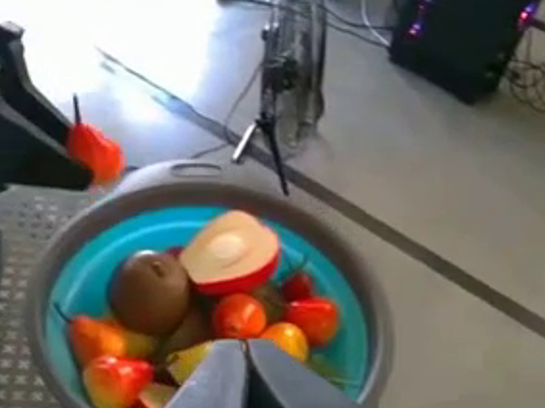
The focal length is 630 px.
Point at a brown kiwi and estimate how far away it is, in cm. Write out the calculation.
Location: (149, 289)
Endpoints: (140, 331), (159, 253)
Span in the image = √((159 − 140)² + (331 − 253)²) = 80 px
Physical span ≈ 4.6 cm
Distance from the camera = focal length × physical span ÷ span in the image = 630 × 4.6 ÷ 80 = 36.2 cm
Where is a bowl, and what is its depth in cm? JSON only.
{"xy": [174, 195], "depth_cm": 40.5}
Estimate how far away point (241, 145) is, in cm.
216.7
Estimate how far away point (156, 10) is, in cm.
292.8
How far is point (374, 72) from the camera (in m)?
2.722
